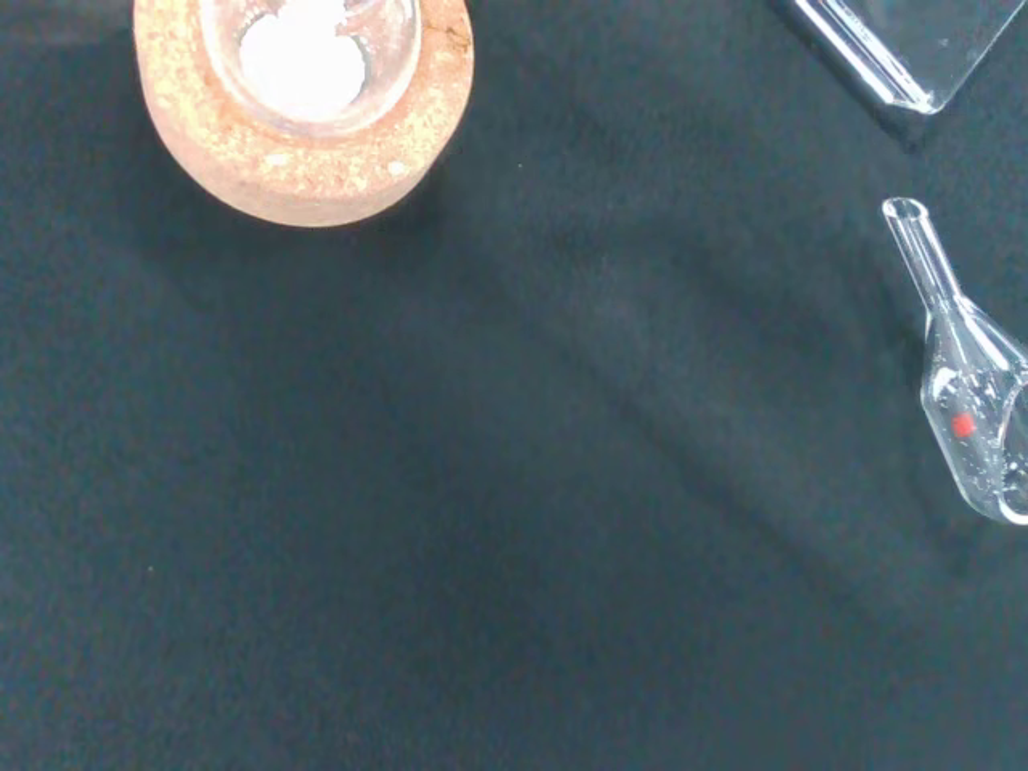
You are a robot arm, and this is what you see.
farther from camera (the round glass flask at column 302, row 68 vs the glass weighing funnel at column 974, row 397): glass weighing funnel
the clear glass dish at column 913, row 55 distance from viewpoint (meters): 0.323
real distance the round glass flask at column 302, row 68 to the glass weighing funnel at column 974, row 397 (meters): 0.218
